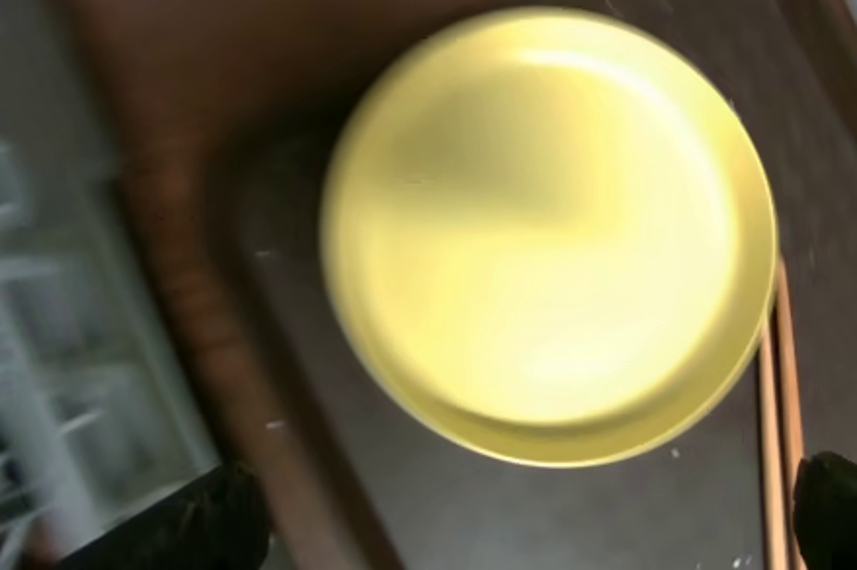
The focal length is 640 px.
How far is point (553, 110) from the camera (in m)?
0.278
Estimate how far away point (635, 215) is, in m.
0.282
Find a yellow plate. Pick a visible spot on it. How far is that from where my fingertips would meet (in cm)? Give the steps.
Where the fingertips would meet: at (518, 490), depth ~ 9.5 cm
Yellow plate: at (551, 256), depth ~ 27.3 cm
Forward = object depth - fingertip depth = 27.3 - 9.5 = 17.8 cm
Right of the fingertips ~ 1.2 cm
Down from the fingertips ~ -3.8 cm
Total distance = sqrt(forward**2 + right**2 + down**2) = sqrt(17.8**2 + 1.2**2 + (-3.8)**2) = 18.2 cm
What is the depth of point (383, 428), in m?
0.258
